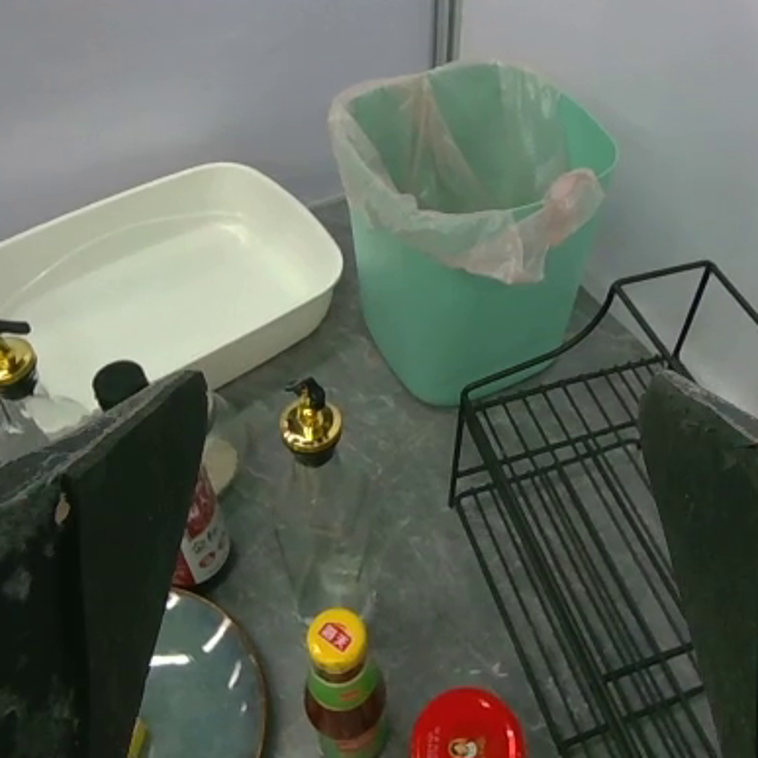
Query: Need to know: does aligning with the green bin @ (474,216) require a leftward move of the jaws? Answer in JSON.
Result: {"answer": false}
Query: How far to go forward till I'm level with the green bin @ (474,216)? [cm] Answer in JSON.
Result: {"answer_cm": 33.0}
